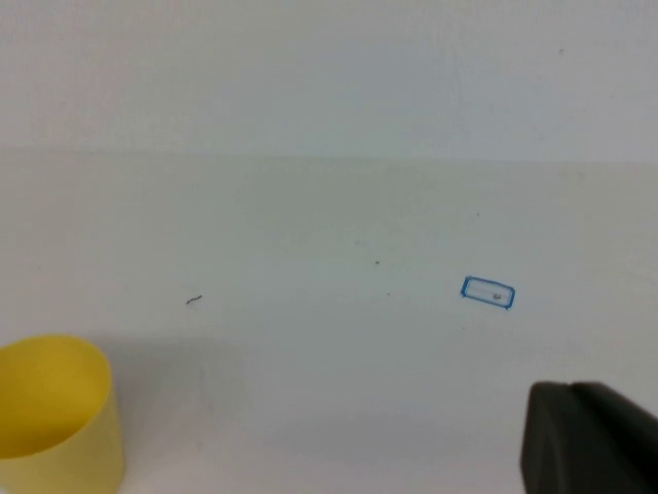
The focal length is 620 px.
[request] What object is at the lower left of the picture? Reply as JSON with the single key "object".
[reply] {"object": "yellow cup"}
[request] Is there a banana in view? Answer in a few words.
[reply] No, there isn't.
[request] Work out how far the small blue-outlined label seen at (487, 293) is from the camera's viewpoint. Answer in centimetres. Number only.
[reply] 48.9
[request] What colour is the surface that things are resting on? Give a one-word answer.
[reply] White
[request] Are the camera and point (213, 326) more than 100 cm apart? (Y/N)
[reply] N
